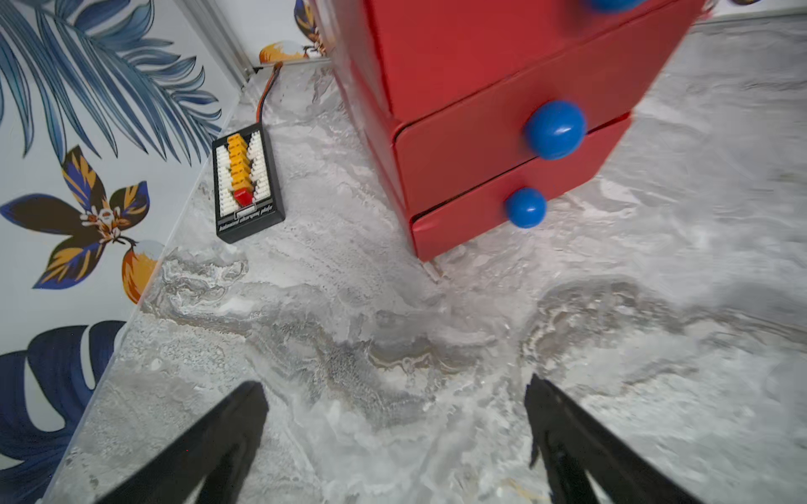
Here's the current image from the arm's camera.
Of the round blue knob at (555, 129) and the black connector board at (247, 181), the one closer to the gripper's fingertips is the round blue knob.
